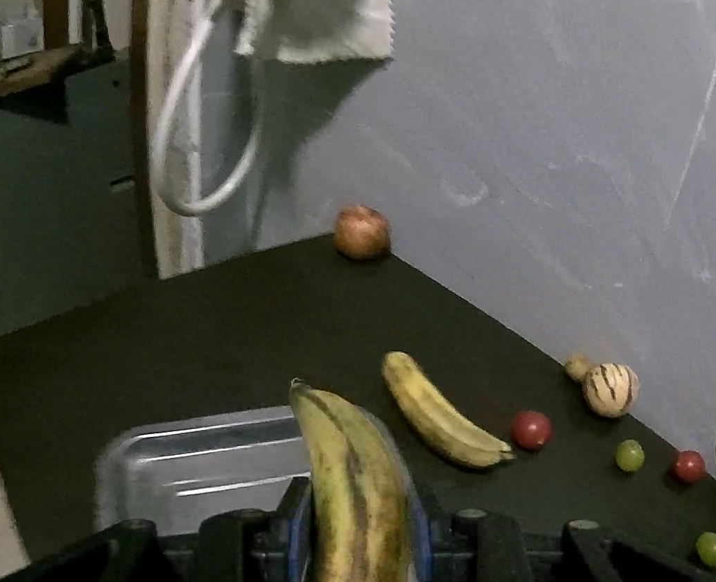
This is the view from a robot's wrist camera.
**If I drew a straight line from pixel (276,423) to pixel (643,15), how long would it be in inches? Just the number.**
17.2

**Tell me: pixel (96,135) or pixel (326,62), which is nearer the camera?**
pixel (326,62)

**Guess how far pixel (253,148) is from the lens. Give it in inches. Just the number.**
28.0

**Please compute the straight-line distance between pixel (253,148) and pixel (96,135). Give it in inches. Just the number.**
20.0

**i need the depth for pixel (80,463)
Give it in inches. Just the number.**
12.4

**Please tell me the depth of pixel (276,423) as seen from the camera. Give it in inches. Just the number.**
14.2

